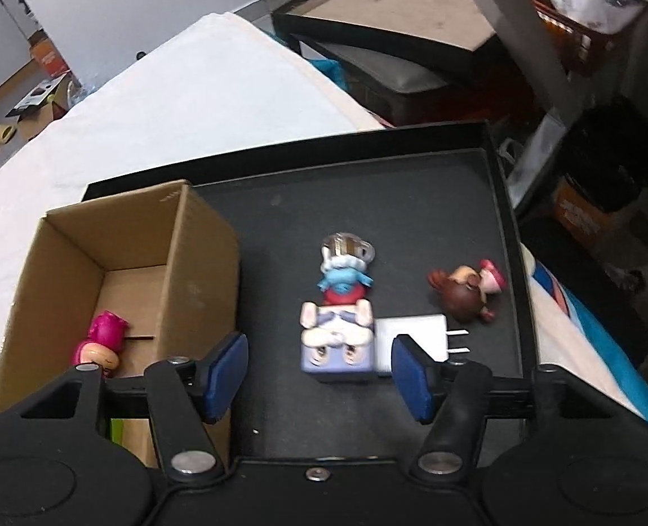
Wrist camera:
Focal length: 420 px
**What's the distance from my viewpoint to the spot at (360, 44)? Answer in millimetres. Tell me briefly.**
Roughly 487 mm from the viewpoint.

**Which is at a greater distance from the camera, the spot at (145, 159) or the spot at (454, 434)? Answer in a sentence.**
My answer is the spot at (145, 159).

**Distance from the spot at (360, 44) to the spot at (145, 159)? Answer in millimetres. Tell me briefly.**
308 mm

**Is the spot at (422, 331) nearer than 100 mm to the camera or not? Yes or no?**
no

